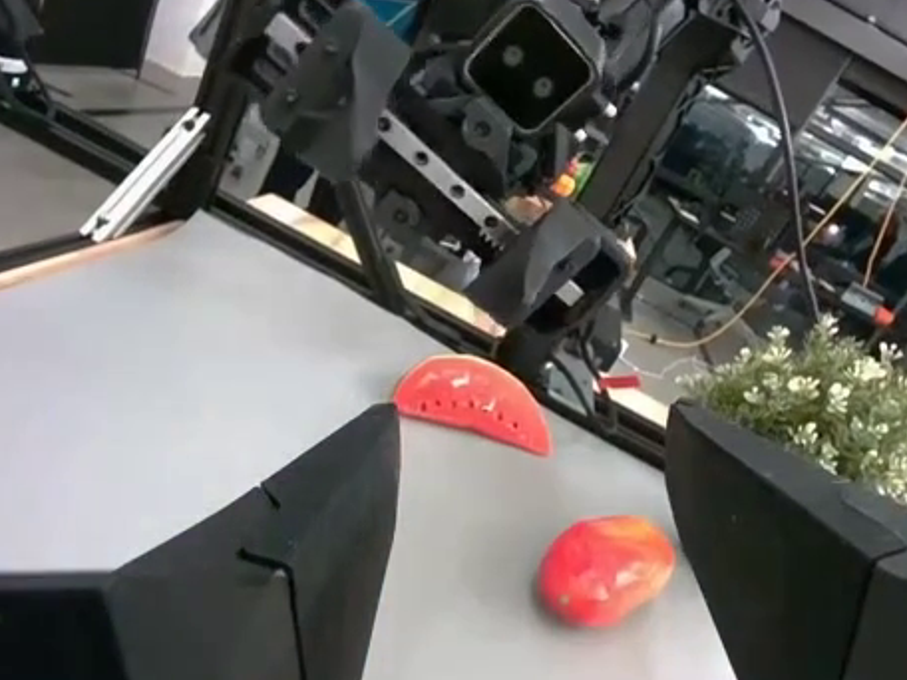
Input: Give an estimate of the overall length of the watermelon slice @ (460, 392).
Output: Estimated 5.0 inches.
Input: Tell me the distance from the viewpoint to the watermelon slice @ (460, 392).
Output: 21.0 inches.
